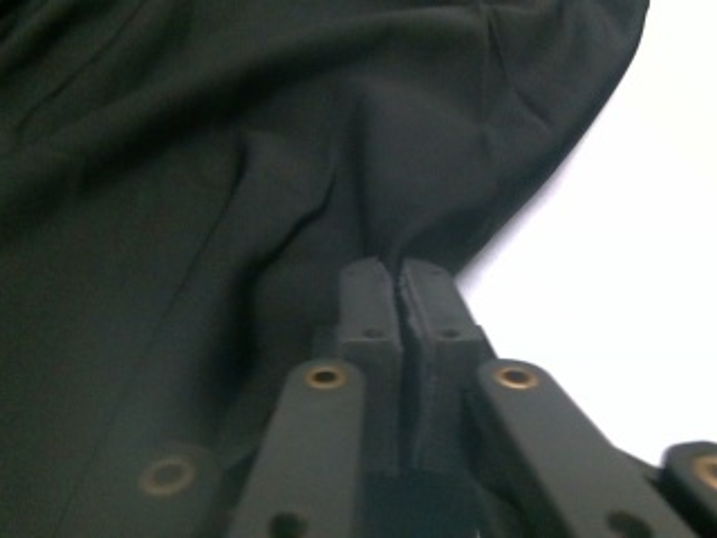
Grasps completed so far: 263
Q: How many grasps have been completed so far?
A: 263 grasps
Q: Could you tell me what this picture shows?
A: A robot gripper with closed dark fingers is pinching a piece of dark, wrinkled cloth in front of a bright white background.
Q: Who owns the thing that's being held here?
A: The photo can't tell me that.
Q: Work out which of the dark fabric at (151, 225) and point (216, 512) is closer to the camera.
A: Point (216, 512).
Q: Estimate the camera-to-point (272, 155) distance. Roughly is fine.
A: About 16 centimeters.
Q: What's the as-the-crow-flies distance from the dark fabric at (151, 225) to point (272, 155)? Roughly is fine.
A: About 4 centimeters.
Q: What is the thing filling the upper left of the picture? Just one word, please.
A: Fabric
